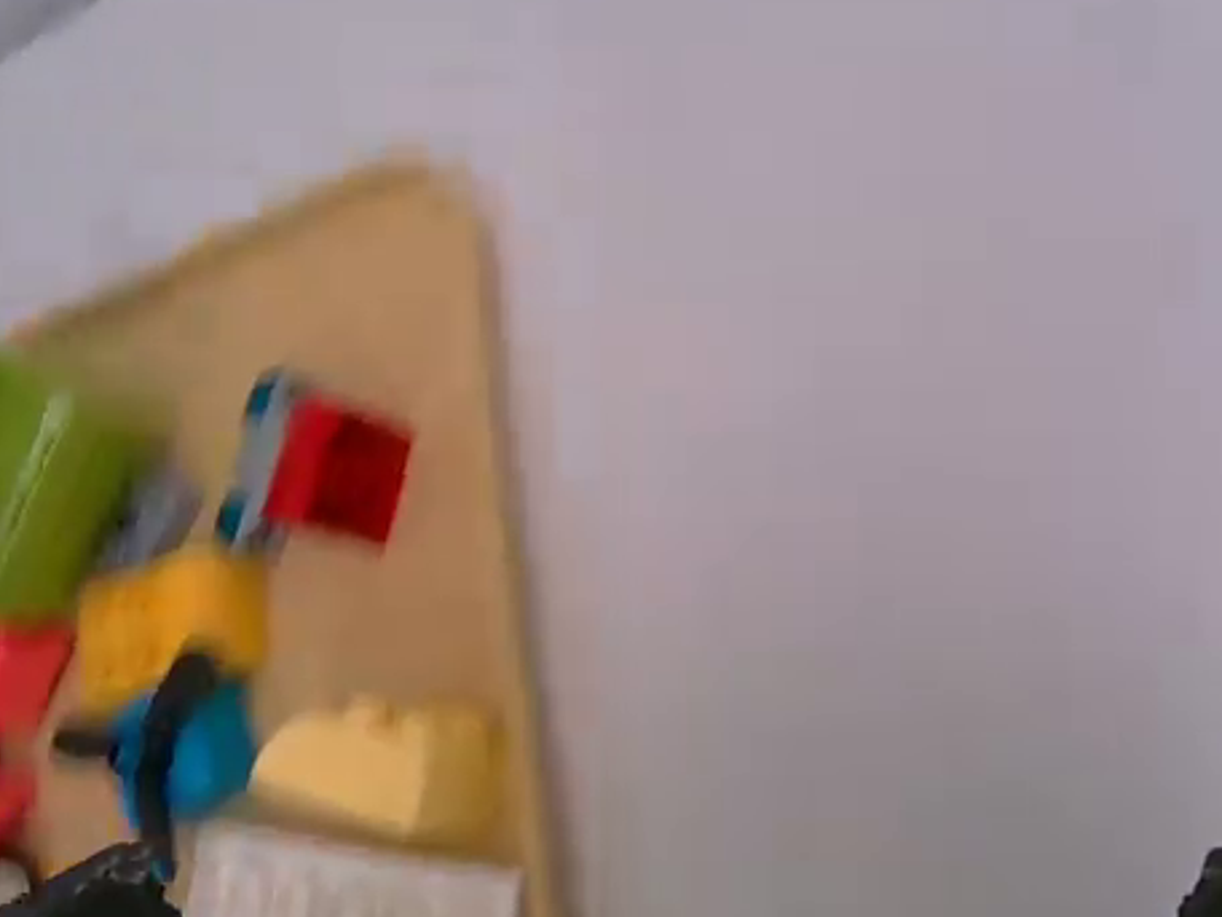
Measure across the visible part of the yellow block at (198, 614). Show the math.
True size ≈ 5.5 cm
Endpoints: (79, 648), (267, 595)
Size in the image = √((267 − 79)² + (648 − 595)²) = 195 px
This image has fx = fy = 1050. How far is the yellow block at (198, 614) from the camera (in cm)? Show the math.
Depth = focal length × true size / size in the image = 1050 × 5.5 / 195 = 29.6 cm
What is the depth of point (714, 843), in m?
0.223
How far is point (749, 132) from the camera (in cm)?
24.8
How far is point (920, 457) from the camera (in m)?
0.218
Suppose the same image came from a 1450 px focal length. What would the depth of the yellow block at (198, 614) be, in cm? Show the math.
Depth = focal length × true size / size in the image = 1450 × 5.5 / 195 = 40.9 cm
